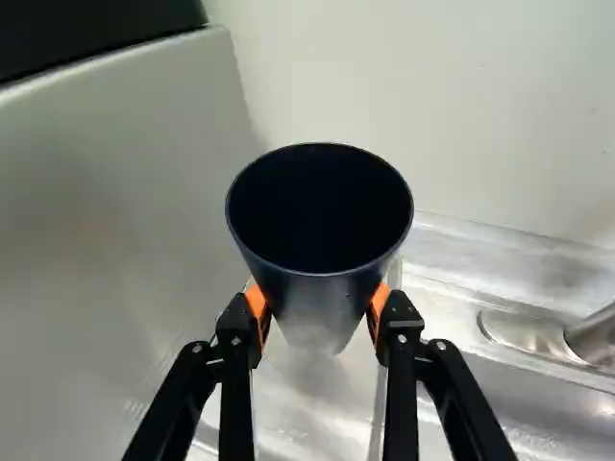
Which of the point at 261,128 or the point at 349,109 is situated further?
the point at 261,128

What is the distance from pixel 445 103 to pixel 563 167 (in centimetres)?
15.8

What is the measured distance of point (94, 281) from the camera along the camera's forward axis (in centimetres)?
15.6

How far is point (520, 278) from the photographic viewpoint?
354 millimetres

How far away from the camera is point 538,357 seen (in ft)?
0.980

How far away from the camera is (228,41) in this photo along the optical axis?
21.7cm

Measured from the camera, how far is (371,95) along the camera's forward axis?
0.275 m

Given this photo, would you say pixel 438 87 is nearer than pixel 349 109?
Yes

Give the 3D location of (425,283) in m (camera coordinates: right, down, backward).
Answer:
(0.182, 0.073, -0.386)

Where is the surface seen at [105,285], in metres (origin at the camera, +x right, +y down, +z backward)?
(-0.152, 0.033, -0.163)

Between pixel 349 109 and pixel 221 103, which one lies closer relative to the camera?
pixel 221 103

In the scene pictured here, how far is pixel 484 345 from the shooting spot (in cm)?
31.7

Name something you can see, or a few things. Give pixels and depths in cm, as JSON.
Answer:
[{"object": "dark cup", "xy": [320, 245], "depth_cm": 15.8}]

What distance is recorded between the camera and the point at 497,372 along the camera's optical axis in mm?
305

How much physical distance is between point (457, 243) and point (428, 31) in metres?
0.270

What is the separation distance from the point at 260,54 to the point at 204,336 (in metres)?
0.360

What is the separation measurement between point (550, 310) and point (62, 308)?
561mm

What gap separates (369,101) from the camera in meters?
0.280
